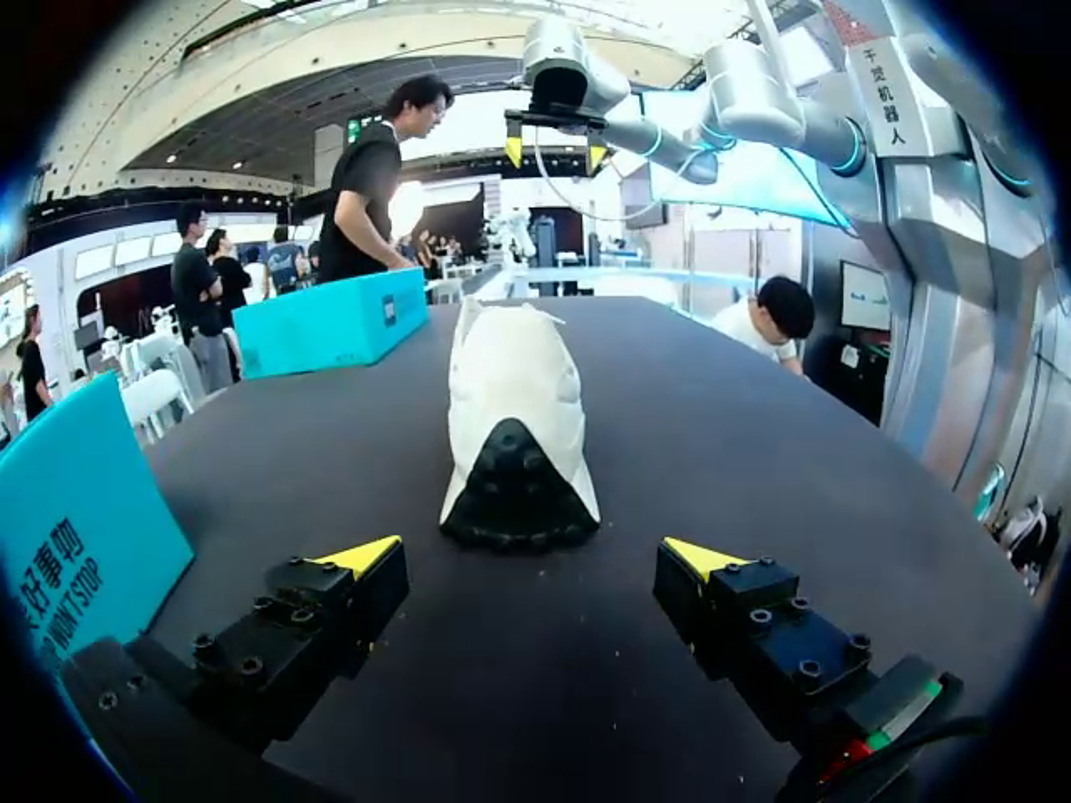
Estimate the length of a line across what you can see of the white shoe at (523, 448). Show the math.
True size ≈ 11.9 cm
Endpoints: (518, 542), (532, 308)
Size in pixels = √((532 - 518)² + (542 - 308)²) = 234 px
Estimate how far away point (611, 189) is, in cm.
562.1
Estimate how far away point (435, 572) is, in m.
0.17
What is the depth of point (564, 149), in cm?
553.2
